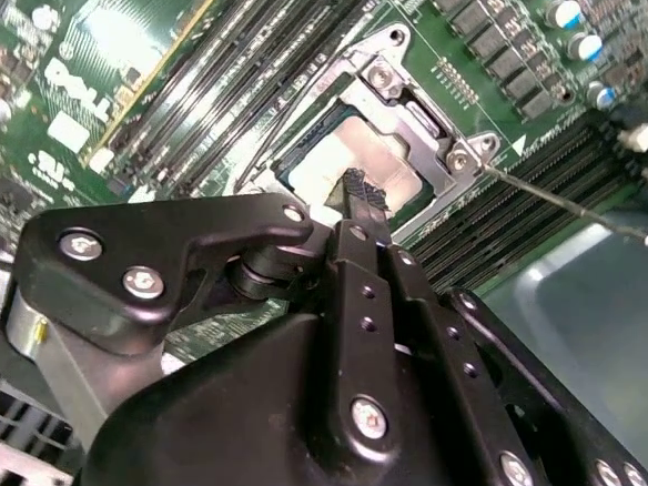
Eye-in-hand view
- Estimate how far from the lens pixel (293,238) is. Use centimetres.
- 10.7 centimetres
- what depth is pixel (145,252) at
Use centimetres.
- 7.6 centimetres
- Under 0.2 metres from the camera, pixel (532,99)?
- yes
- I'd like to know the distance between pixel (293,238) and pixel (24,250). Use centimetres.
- 5.6 centimetres
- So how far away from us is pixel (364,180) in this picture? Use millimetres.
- 174 millimetres
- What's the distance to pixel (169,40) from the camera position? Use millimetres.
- 155 millimetres
